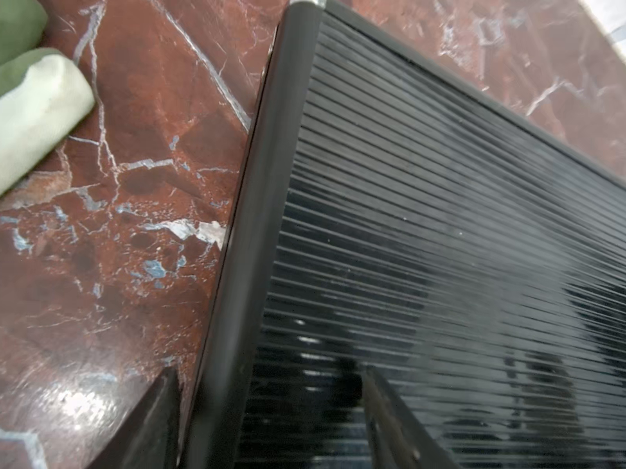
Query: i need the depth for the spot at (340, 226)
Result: about 106 millimeters
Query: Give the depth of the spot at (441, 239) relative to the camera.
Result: about 132 millimeters
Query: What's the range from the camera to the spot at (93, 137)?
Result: about 121 millimeters
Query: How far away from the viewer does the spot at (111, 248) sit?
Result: about 120 millimeters
